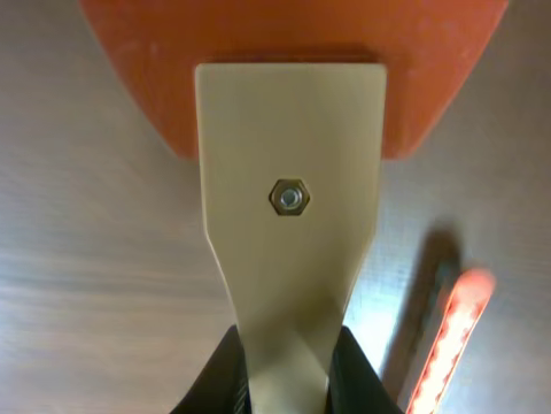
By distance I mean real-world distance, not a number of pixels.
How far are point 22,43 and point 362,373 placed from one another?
181 mm

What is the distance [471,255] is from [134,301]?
0.577 ft

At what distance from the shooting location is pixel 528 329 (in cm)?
20.3

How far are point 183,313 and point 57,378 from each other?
8.5 centimetres

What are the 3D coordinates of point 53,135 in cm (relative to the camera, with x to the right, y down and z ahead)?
(-10.0, -3.2, 16.9)

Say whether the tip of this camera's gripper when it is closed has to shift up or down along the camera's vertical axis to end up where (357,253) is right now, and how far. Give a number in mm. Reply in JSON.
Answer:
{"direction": "up", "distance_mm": 24}

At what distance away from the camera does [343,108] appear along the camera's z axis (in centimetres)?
7.5

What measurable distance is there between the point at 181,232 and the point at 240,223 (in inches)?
4.32

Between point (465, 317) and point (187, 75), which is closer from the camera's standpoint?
point (187, 75)

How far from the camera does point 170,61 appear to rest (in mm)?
74

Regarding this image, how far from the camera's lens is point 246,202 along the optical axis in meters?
0.08

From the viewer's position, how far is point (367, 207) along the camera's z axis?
0.265ft

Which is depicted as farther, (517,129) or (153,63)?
(517,129)

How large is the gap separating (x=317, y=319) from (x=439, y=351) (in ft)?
0.41

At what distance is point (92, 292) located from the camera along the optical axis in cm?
19.4

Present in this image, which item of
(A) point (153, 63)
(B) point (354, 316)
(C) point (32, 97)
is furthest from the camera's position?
(B) point (354, 316)

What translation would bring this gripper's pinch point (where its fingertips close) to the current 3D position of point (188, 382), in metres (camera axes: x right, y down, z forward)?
(-0.051, 0.065, 0.117)

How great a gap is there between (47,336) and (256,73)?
0.655 feet

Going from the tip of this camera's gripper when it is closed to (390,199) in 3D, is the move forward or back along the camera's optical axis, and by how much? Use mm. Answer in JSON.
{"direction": "forward", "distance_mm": 84}

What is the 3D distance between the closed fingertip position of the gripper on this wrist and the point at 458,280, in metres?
0.11

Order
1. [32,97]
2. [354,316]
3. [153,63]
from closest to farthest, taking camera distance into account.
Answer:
[153,63]
[32,97]
[354,316]

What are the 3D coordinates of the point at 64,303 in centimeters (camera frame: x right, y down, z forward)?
(-10.9, 5.0, 19.6)

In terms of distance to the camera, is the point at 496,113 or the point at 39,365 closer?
the point at 496,113

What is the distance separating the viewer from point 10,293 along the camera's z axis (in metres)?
0.19

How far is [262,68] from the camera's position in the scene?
73mm

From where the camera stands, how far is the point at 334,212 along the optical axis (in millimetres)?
81

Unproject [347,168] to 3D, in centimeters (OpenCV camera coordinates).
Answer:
(1.5, -0.8, 7.8)
